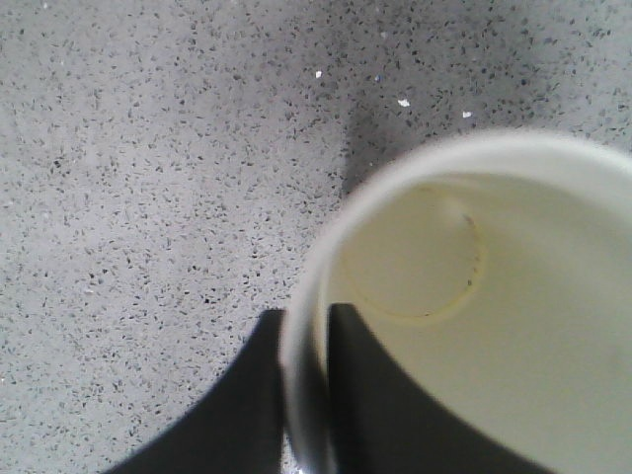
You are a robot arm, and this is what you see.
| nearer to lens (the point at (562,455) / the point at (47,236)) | point at (562,455) |
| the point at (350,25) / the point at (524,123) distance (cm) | 9.0 |
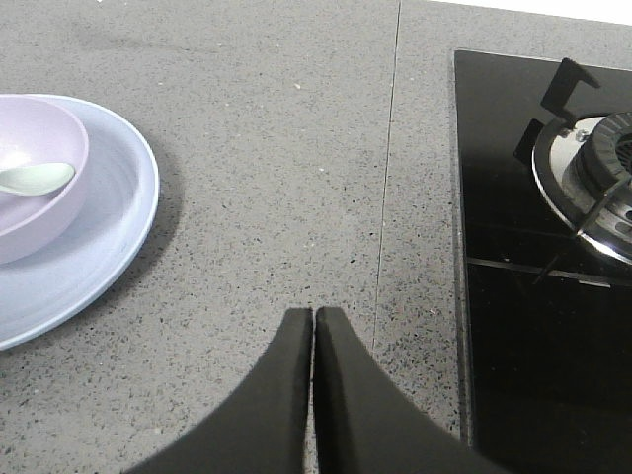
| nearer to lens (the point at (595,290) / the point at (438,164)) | point at (595,290) |
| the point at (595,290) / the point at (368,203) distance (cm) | 16.9 |
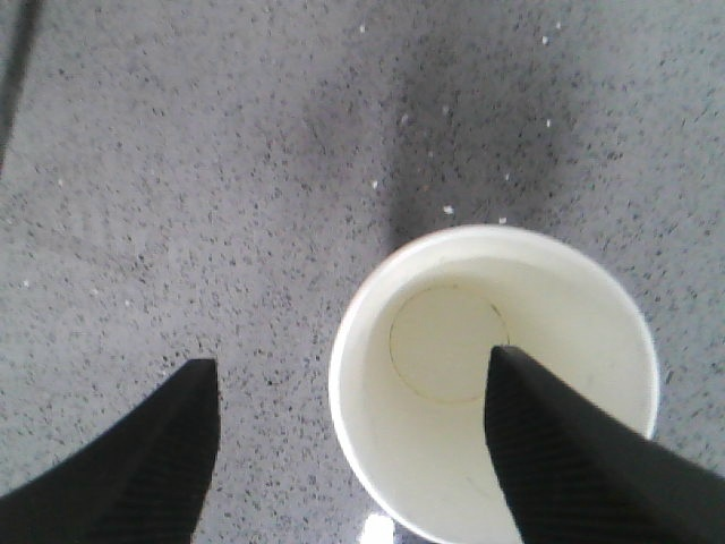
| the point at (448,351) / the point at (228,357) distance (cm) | 11.3 |
